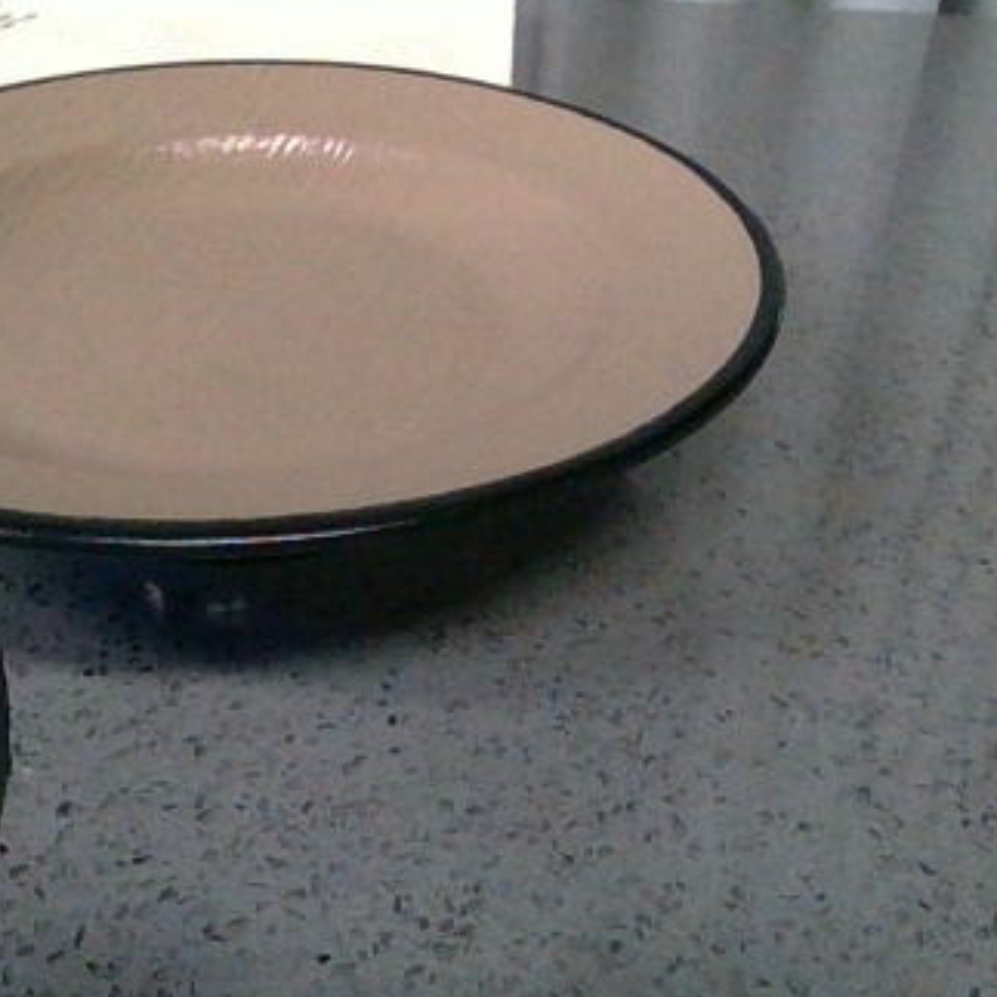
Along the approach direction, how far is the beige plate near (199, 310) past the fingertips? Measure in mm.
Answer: 187mm
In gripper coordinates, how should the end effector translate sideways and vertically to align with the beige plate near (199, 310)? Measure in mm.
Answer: 52mm to the left; 57mm down
